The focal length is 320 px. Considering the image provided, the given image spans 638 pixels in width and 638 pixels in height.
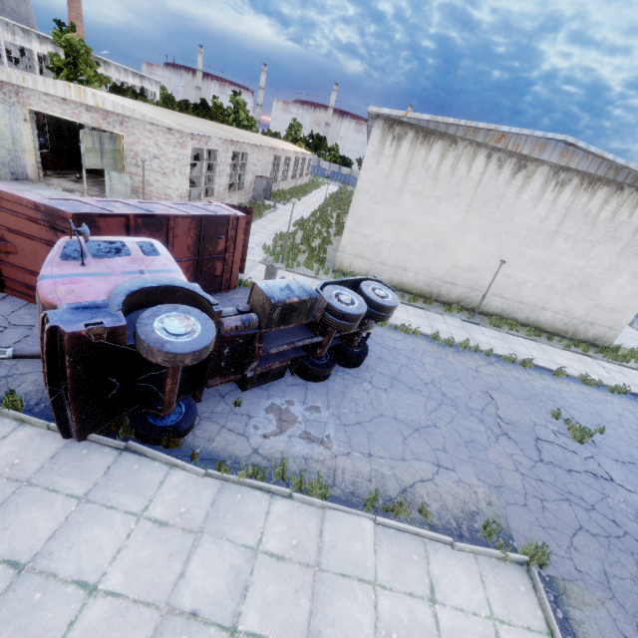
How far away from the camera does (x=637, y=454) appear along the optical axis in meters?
10.2

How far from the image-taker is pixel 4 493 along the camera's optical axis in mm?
5062

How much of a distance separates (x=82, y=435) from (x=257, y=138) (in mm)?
37892

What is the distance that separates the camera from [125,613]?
4.23 metres

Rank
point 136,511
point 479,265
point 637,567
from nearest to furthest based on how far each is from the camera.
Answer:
1. point 136,511
2. point 637,567
3. point 479,265

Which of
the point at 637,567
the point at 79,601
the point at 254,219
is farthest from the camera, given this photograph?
the point at 254,219

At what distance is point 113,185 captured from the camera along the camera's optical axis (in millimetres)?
17781

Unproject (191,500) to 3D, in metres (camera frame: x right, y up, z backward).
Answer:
(-2.26, -3.23, -5.66)

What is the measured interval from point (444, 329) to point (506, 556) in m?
10.3

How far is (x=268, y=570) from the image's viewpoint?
5035 millimetres

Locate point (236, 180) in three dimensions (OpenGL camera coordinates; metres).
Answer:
(-6.82, 11.44, -26.44)

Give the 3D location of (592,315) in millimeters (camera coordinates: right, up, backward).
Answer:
(15052, 192, -17547)

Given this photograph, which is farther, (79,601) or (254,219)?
(254,219)

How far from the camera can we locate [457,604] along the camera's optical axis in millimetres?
5270

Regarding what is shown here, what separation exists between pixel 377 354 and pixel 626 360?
15609 mm

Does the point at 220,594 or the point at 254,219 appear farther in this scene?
the point at 254,219

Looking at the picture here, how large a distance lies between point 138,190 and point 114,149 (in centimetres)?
232

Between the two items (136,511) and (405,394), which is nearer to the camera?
(136,511)

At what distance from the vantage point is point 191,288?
617 cm

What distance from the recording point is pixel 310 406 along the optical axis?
8.47 meters

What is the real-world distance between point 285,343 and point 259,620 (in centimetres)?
516

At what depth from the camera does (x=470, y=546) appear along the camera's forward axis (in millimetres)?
6031

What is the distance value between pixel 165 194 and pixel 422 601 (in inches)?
833
